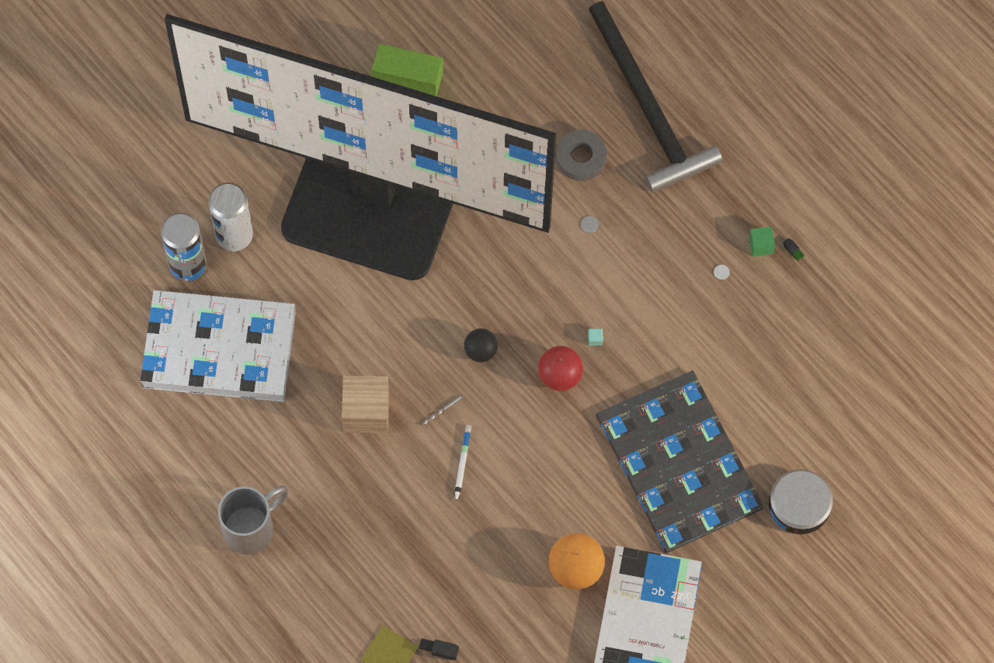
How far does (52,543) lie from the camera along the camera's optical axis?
4.302 meters

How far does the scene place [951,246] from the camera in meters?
4.461

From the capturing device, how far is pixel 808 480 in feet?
14.123

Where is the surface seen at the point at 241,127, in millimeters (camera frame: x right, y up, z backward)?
(-351, 279, -4331)

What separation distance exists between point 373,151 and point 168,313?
0.384 m

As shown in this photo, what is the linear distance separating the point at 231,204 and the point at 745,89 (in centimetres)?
77.0

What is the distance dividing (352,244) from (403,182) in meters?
0.164

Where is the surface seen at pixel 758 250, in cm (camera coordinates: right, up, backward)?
(36.6, 11.4, -443.2)

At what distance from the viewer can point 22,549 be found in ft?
14.102

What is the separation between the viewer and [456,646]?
424.1 cm

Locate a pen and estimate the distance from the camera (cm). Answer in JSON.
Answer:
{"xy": [463, 460], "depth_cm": 433.8}

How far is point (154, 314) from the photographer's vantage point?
4.385 meters

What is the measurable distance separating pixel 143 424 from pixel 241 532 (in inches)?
8.26

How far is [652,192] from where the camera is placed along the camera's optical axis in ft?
14.669

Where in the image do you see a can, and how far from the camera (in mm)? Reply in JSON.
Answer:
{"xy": [183, 246], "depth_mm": 4309}

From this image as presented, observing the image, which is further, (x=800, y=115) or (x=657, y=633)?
(x=800, y=115)

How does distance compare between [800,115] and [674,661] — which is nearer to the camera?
[674,661]

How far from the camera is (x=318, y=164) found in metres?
4.484
